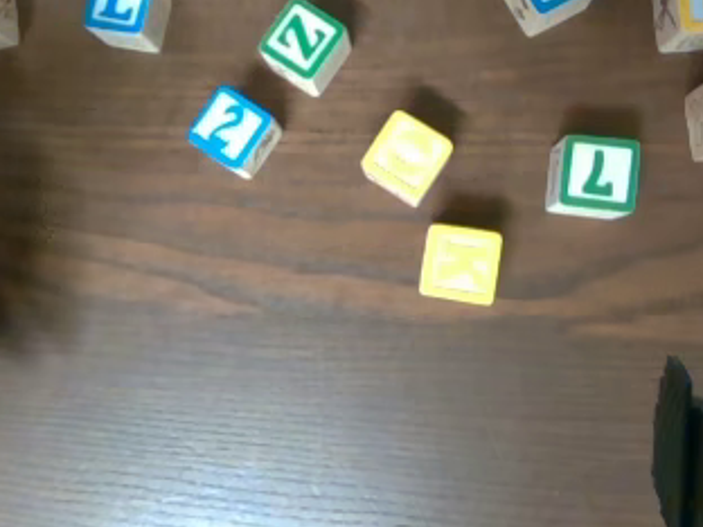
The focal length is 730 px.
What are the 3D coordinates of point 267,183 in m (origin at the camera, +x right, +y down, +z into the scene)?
(-0.042, -0.039, 0.351)

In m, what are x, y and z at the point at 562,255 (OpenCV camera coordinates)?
(0.093, -0.004, 0.343)

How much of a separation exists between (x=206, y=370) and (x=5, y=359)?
106 mm

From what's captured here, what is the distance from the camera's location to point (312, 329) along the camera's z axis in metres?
0.35

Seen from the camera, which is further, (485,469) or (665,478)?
(485,469)

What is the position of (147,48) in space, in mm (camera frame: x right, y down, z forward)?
(-102, -107, 350)

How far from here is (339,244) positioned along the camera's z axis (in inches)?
13.72

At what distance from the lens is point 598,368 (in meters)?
0.34

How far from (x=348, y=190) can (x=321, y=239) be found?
27mm

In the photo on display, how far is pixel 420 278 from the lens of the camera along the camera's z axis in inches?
13.60

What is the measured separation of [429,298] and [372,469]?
82 mm

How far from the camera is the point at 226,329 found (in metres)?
0.35

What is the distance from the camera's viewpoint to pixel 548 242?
1.126 feet

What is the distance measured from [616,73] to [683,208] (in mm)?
67

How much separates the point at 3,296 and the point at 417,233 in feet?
0.69

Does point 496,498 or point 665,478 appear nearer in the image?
point 665,478

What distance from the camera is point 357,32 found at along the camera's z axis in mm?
351

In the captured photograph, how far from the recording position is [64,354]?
356 millimetres

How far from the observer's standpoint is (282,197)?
35.1cm

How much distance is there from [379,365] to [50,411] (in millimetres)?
165

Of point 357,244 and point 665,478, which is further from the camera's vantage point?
point 357,244
